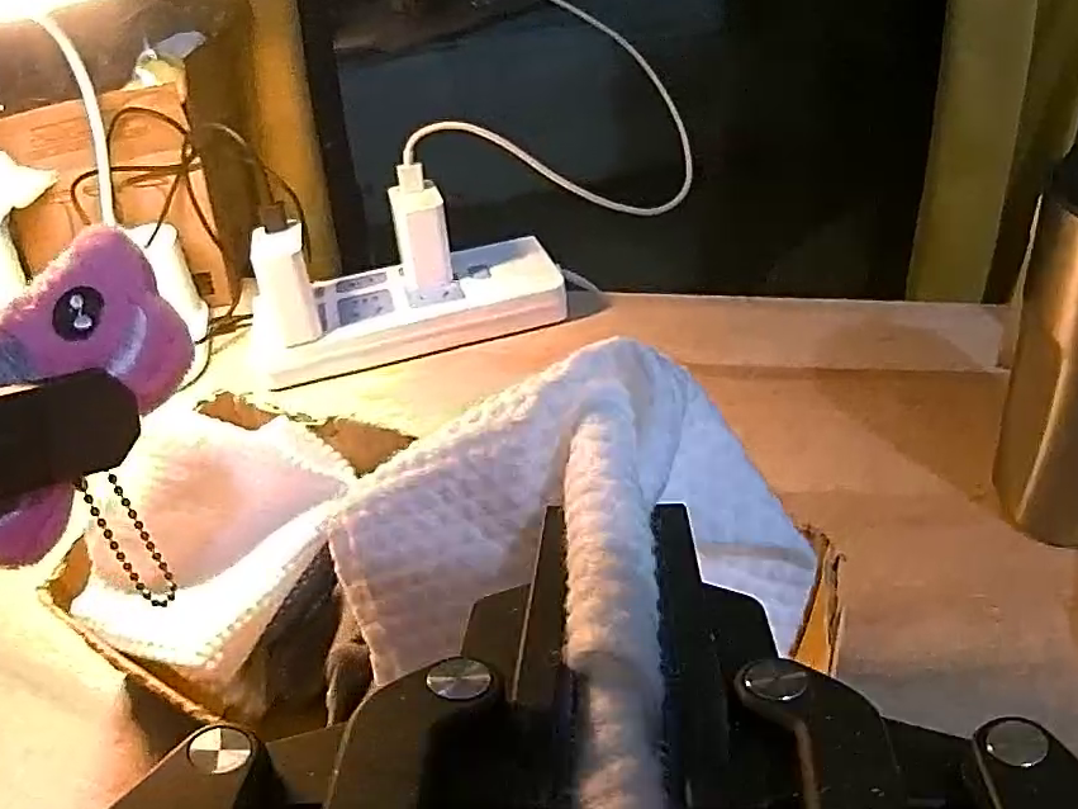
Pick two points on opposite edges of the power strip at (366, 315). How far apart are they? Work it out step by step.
Physical size ≈ 19.2 cm
Edges: (251, 330), (565, 292)
Size in pixels = √((565 − 251)² + (330 − 292)²) = 316 px
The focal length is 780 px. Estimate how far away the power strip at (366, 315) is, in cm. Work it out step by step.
Depth = focal length × physical size / size in pixels = 780 × 19.2 / 316 = 47.4 cm
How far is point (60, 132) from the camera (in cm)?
39.9
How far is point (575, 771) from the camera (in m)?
0.07
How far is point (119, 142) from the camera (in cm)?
42.0
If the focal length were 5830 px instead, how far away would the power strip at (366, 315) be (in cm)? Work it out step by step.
Depth = focal length × physical size / size in pixels = 5830 × 19.2 / 316 = 354.2 cm
